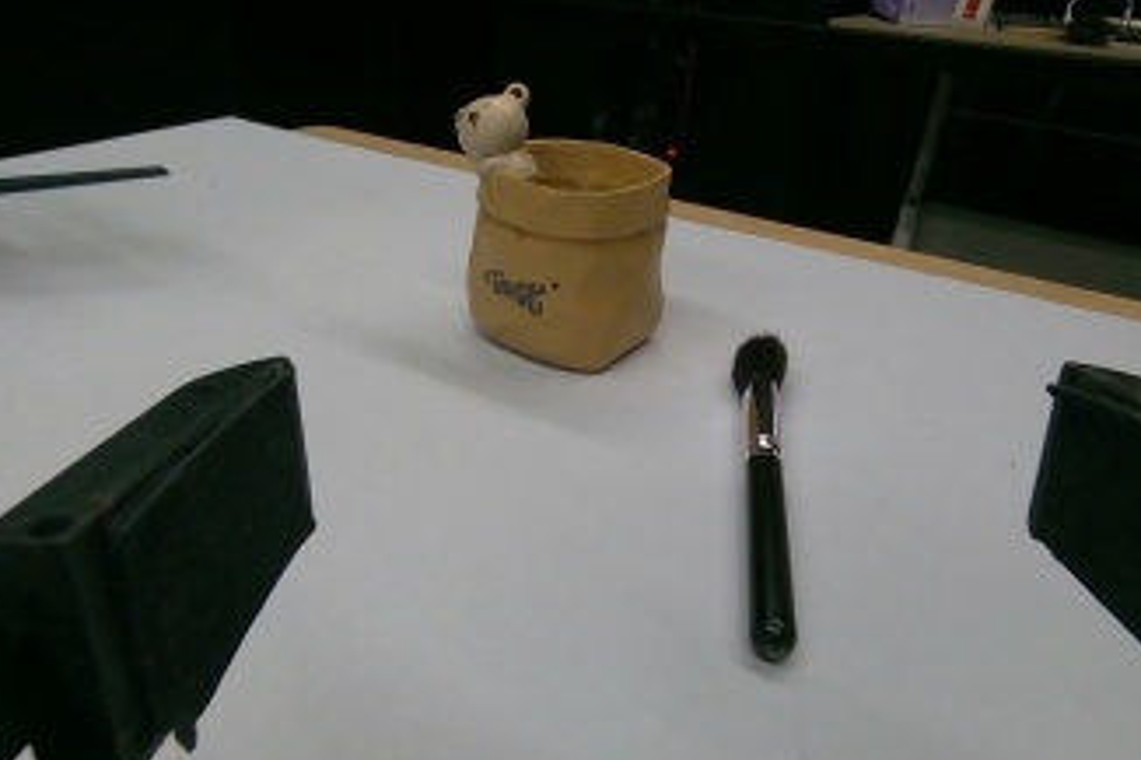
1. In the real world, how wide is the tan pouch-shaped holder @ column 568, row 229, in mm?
77 mm
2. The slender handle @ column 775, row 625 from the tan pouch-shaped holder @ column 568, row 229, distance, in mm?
158 mm
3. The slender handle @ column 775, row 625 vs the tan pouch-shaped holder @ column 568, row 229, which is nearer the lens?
The slender handle
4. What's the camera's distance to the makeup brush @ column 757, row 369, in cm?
29.2 cm
